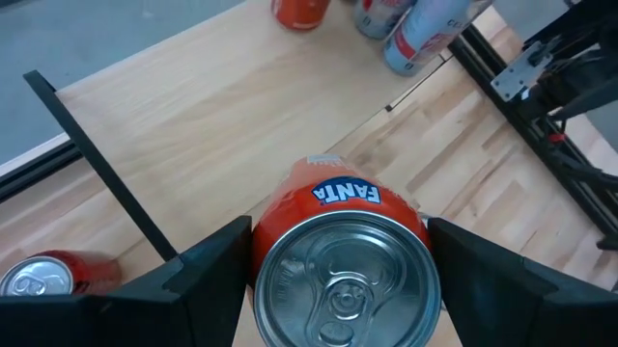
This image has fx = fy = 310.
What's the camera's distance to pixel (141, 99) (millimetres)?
Approx. 304 millimetres.
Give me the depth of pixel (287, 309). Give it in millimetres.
Approx. 90 millimetres.
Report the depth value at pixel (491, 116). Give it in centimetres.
Approx. 60.7 centimetres.
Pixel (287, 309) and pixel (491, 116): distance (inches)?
Approx. 25.5 inches.
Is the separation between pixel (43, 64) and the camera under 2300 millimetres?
Yes.
